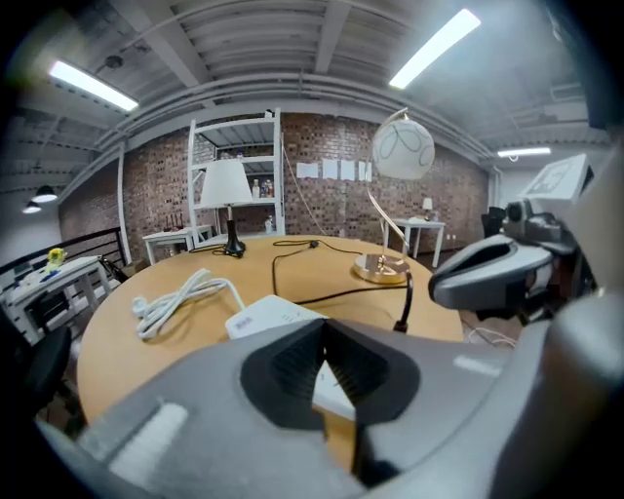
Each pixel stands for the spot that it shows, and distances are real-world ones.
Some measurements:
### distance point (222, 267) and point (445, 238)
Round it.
Straight line: 3.66 metres.

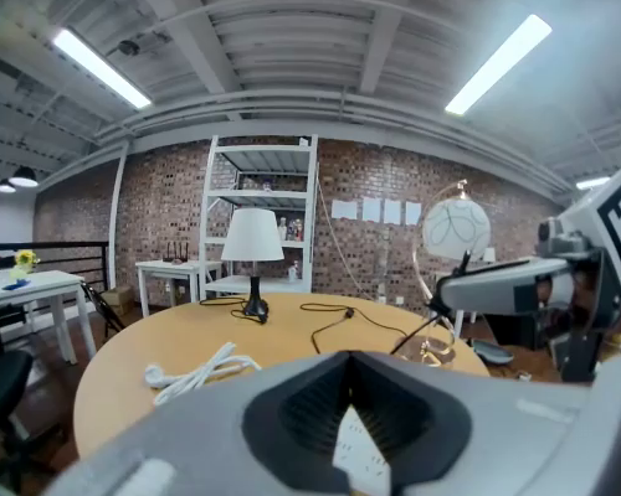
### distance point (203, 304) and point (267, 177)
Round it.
Straight line: 1.71 metres.

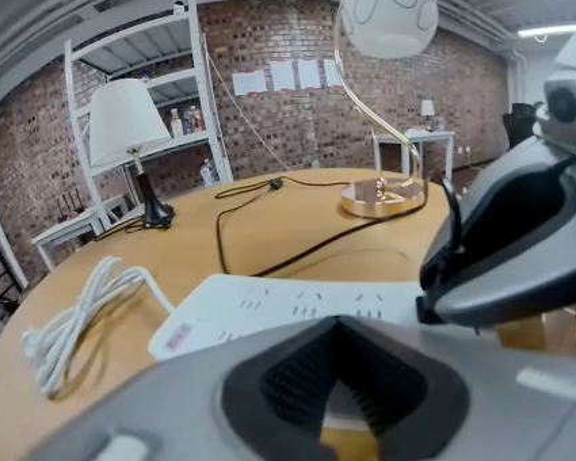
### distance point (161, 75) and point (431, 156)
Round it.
Straight line: 3.20 metres.

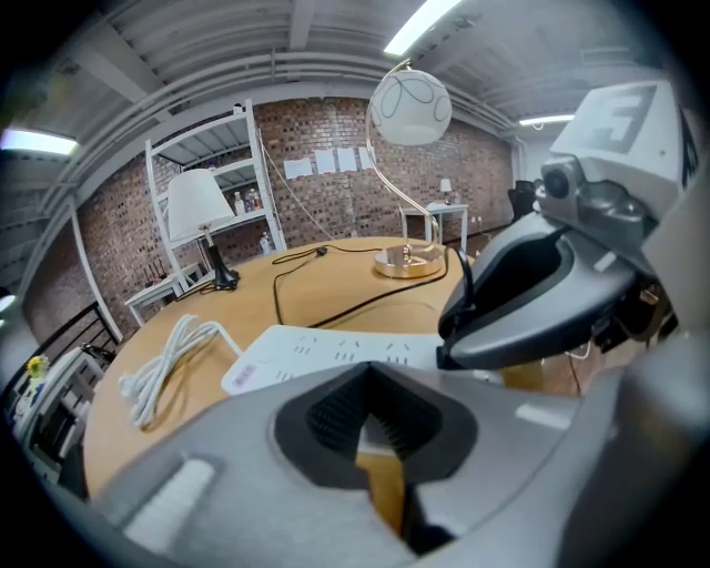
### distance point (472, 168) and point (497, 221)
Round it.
Straight line: 1.56 metres.

